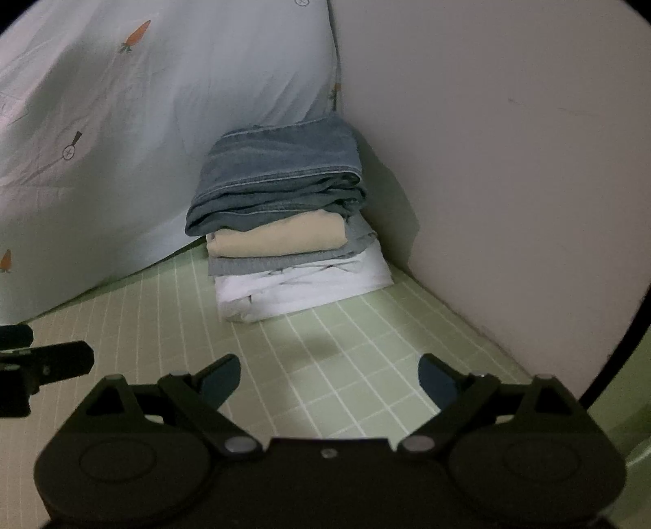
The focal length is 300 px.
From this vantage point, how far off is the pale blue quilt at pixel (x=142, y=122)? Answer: 36.7 cm
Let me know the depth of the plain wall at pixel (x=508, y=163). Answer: 27.9 cm
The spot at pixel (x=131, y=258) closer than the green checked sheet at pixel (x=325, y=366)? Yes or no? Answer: no
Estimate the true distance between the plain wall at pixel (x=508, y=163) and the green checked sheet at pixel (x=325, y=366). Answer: 33.5 cm
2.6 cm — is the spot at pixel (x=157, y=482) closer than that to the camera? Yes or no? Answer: no
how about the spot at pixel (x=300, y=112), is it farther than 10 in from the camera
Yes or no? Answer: yes
